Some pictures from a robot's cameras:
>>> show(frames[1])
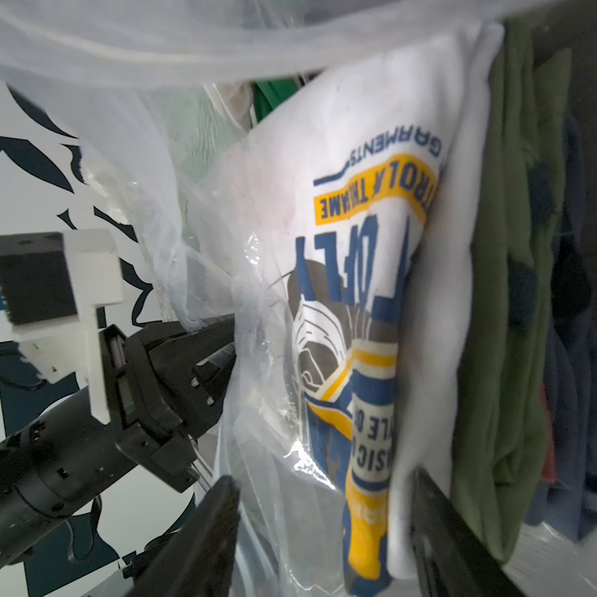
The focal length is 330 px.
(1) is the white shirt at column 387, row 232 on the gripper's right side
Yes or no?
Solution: Yes
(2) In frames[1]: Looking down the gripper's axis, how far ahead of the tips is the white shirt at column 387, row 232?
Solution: 2.7cm
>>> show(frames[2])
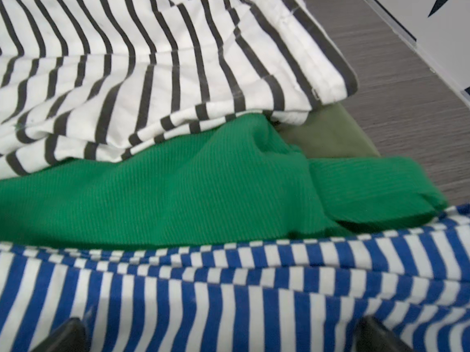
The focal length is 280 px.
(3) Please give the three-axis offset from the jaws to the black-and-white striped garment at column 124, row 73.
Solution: Left by 7.8cm; up by 5.9cm; forward by 14.0cm
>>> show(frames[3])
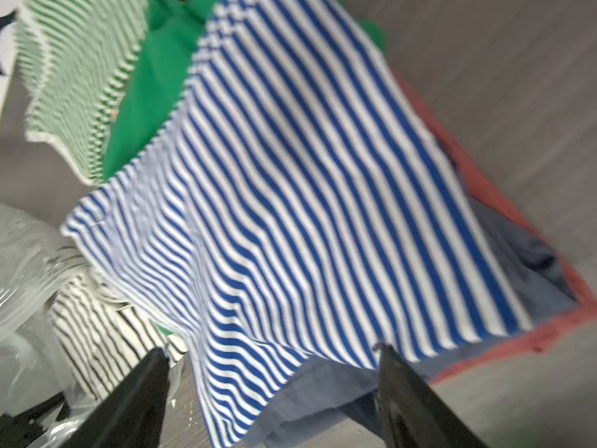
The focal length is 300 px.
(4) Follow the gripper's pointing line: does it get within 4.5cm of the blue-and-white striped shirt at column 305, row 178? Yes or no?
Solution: Yes
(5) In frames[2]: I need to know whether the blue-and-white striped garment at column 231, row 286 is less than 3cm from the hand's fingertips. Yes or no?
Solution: Yes
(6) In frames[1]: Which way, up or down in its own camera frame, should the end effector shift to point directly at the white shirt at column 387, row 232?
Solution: Up
